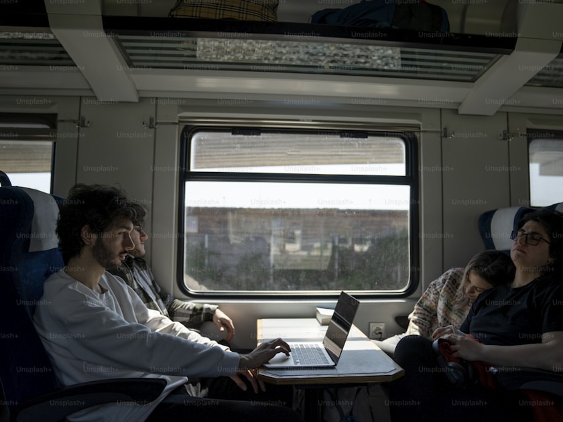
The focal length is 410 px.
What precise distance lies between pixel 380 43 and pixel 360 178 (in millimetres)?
1123

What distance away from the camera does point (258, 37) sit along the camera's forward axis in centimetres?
222

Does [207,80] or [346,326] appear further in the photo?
[207,80]

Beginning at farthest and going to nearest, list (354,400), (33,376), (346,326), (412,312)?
(412,312)
(354,400)
(346,326)
(33,376)

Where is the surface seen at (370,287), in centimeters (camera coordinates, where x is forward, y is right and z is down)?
(318, 69, 60)

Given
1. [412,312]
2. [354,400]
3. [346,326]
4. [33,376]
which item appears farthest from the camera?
[412,312]

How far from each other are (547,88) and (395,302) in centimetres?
192

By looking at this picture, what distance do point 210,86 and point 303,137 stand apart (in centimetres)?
79

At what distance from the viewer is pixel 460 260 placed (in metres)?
3.11

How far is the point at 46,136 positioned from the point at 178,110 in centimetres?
97

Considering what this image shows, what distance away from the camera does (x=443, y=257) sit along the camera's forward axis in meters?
3.11

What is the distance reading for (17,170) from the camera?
3.11m

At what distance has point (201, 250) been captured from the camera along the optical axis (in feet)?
10.3

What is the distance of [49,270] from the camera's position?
69.2 inches

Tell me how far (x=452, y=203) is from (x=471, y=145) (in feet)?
1.60

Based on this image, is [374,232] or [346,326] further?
[374,232]

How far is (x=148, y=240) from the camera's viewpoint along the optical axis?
3012 millimetres

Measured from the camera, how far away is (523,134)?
3167 millimetres

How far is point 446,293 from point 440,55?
1.50 meters

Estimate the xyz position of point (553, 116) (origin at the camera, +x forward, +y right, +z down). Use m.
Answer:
(3.19, 2.16, -0.75)

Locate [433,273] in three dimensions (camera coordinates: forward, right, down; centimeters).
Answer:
(310, 116, 48)

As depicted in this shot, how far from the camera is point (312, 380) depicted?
64.5 inches

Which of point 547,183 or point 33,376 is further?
point 547,183
